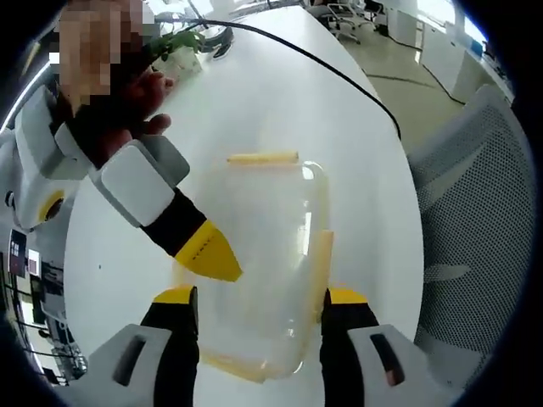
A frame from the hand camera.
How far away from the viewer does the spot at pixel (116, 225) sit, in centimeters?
That's 30.9 centimeters.
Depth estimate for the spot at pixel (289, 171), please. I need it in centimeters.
22.5 centimeters or so.
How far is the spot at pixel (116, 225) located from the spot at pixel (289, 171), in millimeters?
402 millimeters
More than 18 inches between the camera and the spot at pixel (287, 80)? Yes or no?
no
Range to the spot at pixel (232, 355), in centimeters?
Roughly 16.1 centimeters from the viewpoint.
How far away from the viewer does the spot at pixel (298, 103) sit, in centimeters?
The spot at pixel (298, 103) sits about 26.7 centimeters away.
